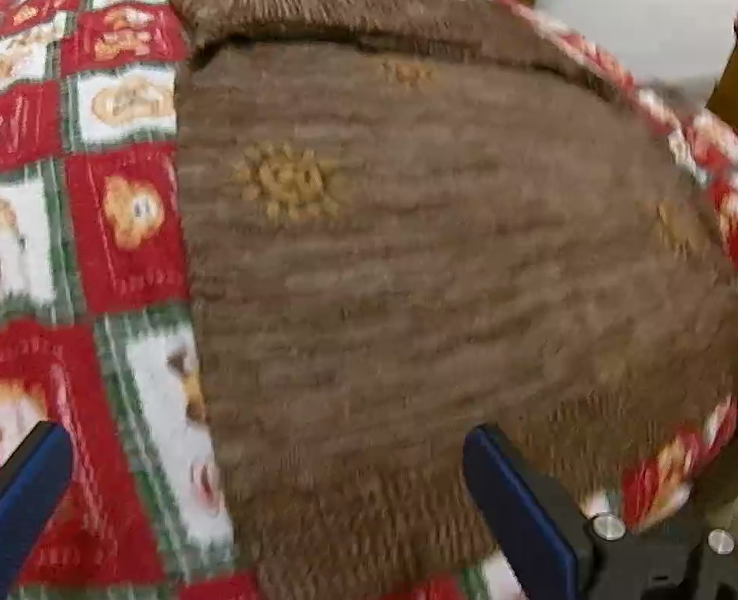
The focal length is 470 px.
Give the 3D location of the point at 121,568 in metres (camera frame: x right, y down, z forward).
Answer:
(-0.066, 0.079, 0.106)

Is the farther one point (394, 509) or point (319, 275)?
point (319, 275)

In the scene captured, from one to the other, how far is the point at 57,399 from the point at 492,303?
0.572 ft

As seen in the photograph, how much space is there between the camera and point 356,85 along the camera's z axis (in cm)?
28.7

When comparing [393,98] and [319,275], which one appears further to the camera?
[393,98]

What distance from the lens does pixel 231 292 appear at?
0.172 metres

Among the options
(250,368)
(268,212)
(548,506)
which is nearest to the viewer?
(548,506)

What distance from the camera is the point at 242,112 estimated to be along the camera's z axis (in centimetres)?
24.4

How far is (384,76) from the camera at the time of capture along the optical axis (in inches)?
11.94

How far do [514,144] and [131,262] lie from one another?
236 mm

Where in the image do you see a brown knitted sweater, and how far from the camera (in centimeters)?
(433, 245), 21.2 centimeters

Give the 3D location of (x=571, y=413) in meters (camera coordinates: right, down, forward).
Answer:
(0.086, 0.046, 0.180)

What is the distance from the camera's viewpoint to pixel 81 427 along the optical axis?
0.413ft

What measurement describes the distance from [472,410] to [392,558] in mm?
62

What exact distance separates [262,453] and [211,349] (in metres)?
0.042

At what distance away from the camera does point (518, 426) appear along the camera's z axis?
170mm

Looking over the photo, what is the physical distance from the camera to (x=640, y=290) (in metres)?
0.237

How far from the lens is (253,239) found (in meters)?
0.190
